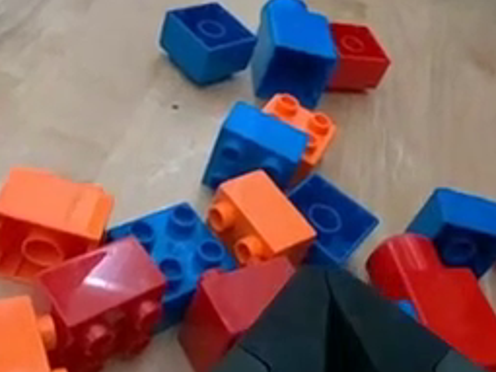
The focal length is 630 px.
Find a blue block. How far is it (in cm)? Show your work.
Position in the image: (205, 36)
Opposite edges: (175, 11), (235, 71)
Size in the image = sqrt((235 - 175)^2 + (71 - 11)^2) = 85 px
True size: about 3.9 cm
Depth = focal length * true size / size in the image = 630 * 3.9 / 85 = 28.9 cm
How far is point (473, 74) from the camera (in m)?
0.391
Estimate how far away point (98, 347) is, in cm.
17.0
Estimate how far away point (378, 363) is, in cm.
7.0
